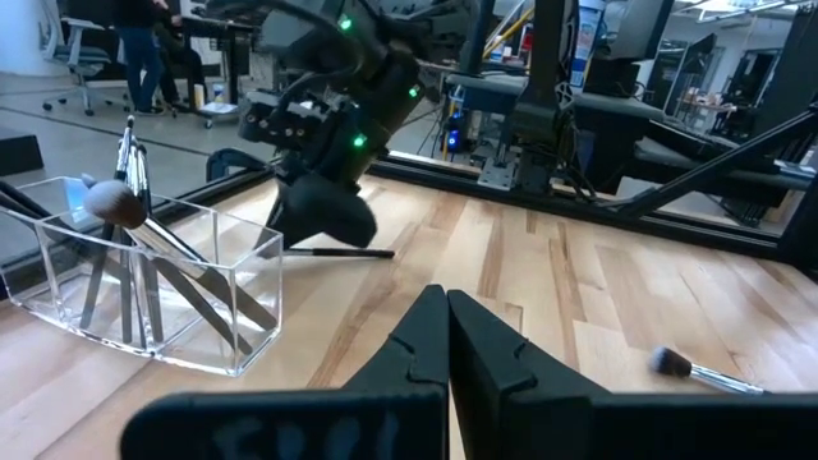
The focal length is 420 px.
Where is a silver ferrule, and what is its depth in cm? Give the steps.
Position in the image: (151, 235)
Edges: (140, 227), (204, 270)
Apparent span = sqrt((204 - 140)^2 + (270 - 227)^2) = 77 px
Physical span ≈ 4.0 cm
Distance = focal length * physical span / apparent span = 420 * 4.0 / 77 = 21.8 cm
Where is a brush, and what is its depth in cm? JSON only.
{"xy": [671, 364], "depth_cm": 31.0}
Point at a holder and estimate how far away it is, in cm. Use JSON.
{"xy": [223, 293], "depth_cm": 24.9}
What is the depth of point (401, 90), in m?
0.324
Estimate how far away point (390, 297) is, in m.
0.358
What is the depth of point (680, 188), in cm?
58.2
